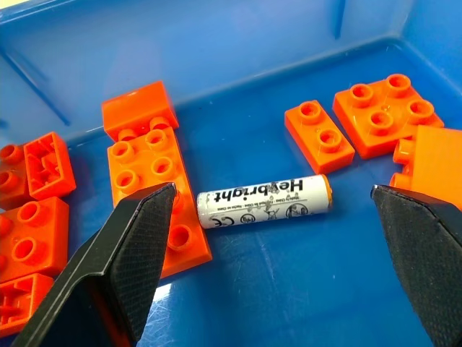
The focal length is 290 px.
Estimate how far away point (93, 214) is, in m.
0.14
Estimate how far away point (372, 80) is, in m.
0.15
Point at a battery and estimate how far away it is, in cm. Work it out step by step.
Pixel: (263, 201)
Edge pixels: (198, 212), (331, 192)
Span in the image = sqrt((331 - 198)^2 + (212 - 192)^2) = 134 px
True span ≈ 5.3 cm
Distance from the camera = focal length * true span / span in the image = 290 * 5.3 / 134 = 11.5 cm
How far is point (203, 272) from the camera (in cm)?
11.4
